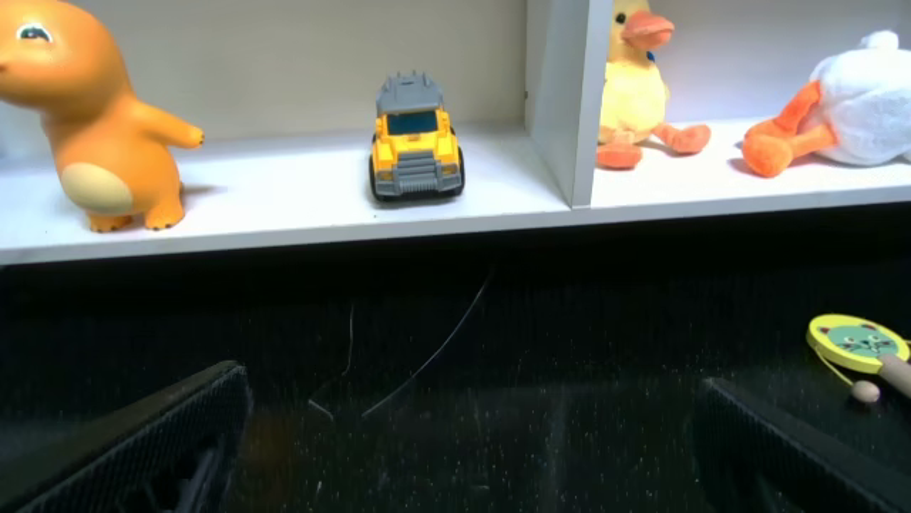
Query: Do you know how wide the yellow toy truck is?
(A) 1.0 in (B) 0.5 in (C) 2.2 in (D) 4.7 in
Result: C
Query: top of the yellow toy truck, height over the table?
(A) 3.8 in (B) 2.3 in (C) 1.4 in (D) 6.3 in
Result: D
